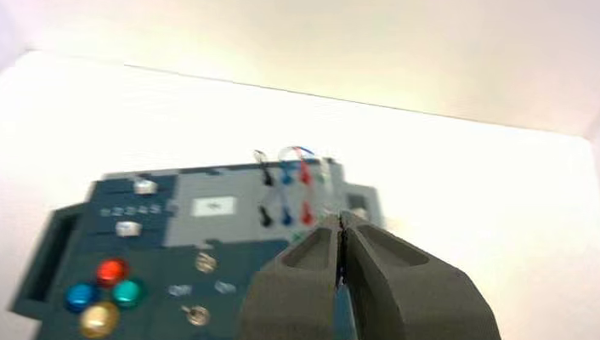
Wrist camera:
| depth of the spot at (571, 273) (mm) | 430 |
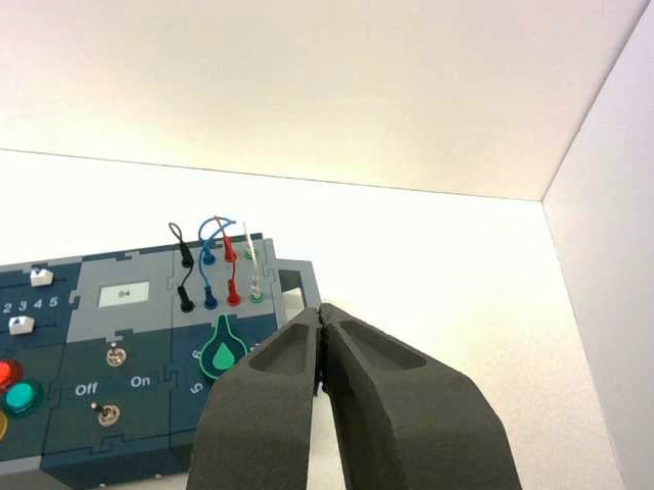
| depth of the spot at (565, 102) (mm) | 550 |
